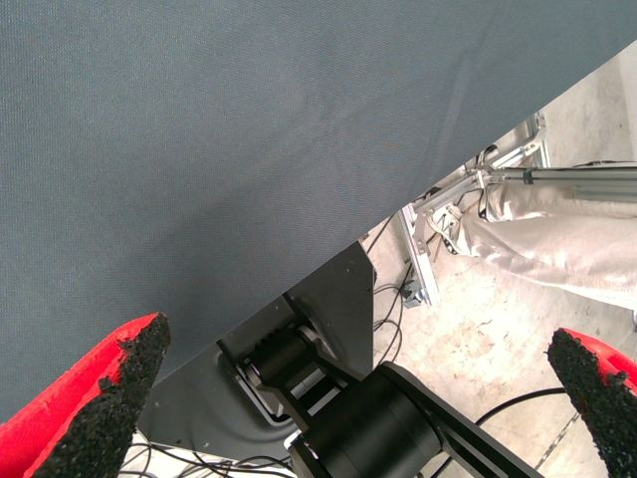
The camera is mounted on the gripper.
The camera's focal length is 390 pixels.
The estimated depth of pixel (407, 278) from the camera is 137.6 centimetres.
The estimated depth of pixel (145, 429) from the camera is 78.0 centimetres.
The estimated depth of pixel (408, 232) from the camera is 121.3 centimetres.
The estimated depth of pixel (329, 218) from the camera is 22.5 centimetres.
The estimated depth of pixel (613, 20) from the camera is 32.0 centimetres.
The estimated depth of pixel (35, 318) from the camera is 16.4 centimetres.
